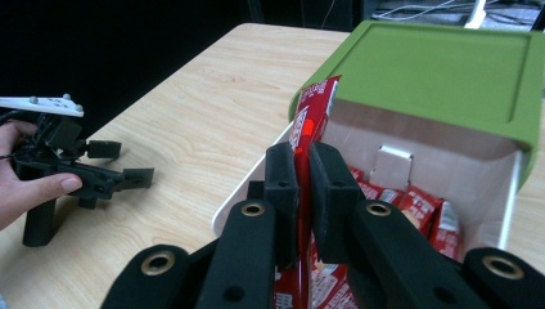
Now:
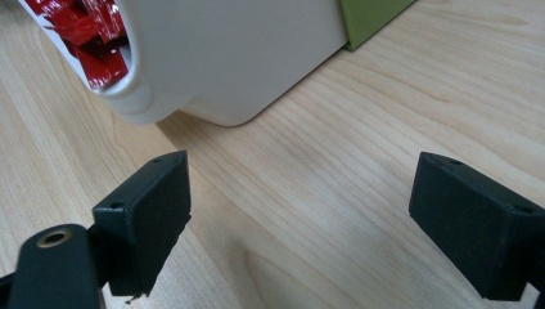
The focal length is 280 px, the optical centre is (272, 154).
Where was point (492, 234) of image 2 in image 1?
on the gripper
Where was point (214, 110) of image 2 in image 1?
out of view
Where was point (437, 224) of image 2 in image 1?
on the gripper
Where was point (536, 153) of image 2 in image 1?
out of view
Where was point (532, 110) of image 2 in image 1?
out of view
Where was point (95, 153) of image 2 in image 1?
out of view
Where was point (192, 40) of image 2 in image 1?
out of view
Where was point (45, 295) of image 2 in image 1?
on the gripper
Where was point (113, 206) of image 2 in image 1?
on the gripper
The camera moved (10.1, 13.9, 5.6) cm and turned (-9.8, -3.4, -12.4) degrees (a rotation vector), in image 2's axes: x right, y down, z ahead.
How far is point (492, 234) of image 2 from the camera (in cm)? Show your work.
Same point in image 1: it moves with the camera, so can't triangulate
Depth by eye ≈ 6.4 cm
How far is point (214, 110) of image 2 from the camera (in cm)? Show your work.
Same point in image 1: out of view, so can't triangulate
Depth by eye ≈ 13.0 cm
